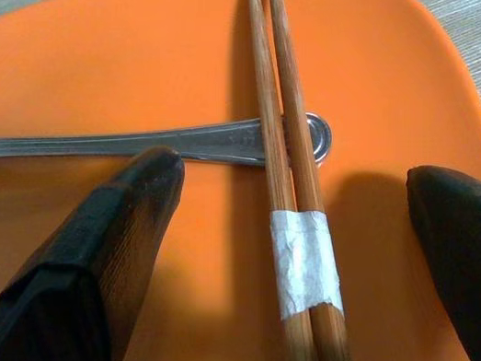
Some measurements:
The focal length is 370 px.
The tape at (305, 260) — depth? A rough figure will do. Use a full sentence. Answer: The estimated depth of the tape at (305, 260) from the camera is 8 cm.
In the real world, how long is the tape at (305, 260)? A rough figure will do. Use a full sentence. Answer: Lengthwise, the tape at (305, 260) comes in at around 2 cm.
